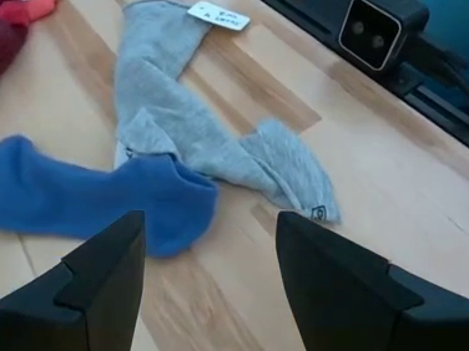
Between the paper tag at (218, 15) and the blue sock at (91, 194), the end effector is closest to the blue sock.
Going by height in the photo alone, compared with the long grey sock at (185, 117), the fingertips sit lower.
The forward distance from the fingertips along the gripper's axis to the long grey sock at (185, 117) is 17.6 cm.
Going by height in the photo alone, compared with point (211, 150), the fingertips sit lower.
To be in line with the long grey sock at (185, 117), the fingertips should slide 0.4 cm to the left.
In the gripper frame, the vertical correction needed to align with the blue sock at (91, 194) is 5.2 cm down.
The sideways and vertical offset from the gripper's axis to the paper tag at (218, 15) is 2.6 cm to the right and 5.2 cm up.
